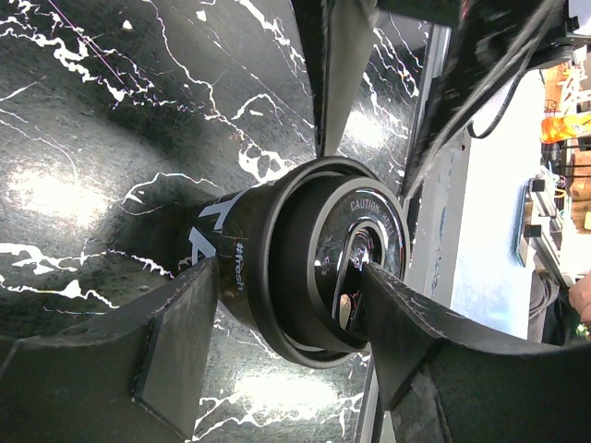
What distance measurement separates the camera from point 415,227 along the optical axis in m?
0.41

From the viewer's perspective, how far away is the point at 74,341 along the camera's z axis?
0.06m

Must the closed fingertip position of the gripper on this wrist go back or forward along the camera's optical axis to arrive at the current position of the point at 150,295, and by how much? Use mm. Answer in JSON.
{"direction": "back", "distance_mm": 49}

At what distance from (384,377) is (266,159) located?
0.17 meters

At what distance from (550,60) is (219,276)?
0.47 meters

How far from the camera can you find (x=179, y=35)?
0.669ft

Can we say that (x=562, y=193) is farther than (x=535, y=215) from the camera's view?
Yes

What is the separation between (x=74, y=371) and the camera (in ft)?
0.17

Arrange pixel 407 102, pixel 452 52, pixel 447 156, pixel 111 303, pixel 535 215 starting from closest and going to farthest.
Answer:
1. pixel 452 52
2. pixel 111 303
3. pixel 407 102
4. pixel 447 156
5. pixel 535 215

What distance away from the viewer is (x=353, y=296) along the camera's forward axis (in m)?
0.14

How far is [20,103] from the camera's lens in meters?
0.15

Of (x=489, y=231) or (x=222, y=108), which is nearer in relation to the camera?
(x=222, y=108)

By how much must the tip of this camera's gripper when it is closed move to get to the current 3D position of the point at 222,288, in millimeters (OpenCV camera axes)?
(-29, 7, 2)

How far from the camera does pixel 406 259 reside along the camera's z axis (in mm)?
169

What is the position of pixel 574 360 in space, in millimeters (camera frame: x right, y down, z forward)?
(32, 16, 41)

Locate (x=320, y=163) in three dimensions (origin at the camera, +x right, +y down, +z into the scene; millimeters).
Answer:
(9, -24, 143)

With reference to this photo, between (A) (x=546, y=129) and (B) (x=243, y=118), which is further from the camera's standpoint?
(A) (x=546, y=129)

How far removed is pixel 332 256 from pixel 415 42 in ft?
1.25

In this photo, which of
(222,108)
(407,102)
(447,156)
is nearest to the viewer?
(222,108)

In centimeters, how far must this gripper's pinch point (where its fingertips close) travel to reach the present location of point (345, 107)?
8.6

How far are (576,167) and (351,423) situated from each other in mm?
4106

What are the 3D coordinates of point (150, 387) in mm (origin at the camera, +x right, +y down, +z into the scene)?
(-31, 35, 76)

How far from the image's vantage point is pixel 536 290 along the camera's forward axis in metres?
0.97

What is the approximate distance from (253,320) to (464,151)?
0.47 metres

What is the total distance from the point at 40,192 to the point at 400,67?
359 millimetres

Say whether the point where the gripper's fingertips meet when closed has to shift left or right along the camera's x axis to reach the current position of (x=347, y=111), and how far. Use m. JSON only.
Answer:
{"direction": "right", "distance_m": 0.027}

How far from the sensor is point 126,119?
183 mm
